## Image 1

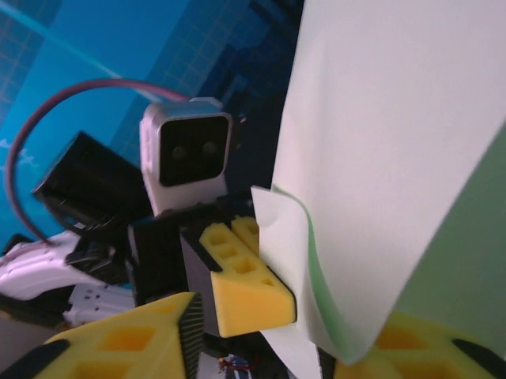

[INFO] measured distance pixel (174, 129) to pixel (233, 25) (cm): 63
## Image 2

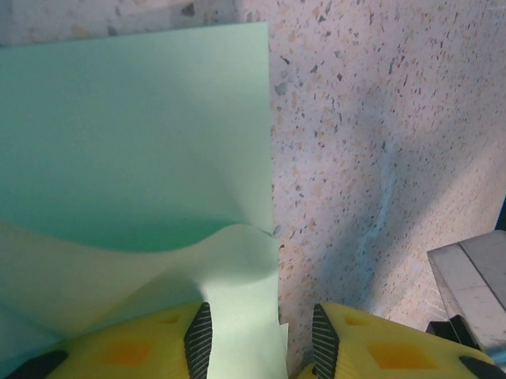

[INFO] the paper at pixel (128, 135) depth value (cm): 6
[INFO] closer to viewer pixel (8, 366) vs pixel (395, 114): pixel (8, 366)
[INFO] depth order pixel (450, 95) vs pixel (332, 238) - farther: pixel (450, 95)
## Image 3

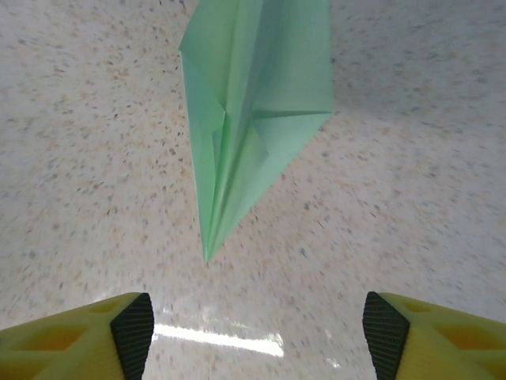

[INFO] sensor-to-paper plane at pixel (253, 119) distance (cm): 21
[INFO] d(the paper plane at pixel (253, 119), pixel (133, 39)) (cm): 9
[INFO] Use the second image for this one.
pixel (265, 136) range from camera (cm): 9
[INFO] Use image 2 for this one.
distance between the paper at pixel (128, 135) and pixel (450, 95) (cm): 18
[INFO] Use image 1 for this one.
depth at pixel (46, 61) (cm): 63
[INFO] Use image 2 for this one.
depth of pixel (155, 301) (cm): 8
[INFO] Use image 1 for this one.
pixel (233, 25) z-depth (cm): 69
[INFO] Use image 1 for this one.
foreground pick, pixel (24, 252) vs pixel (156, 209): pixel (156, 209)
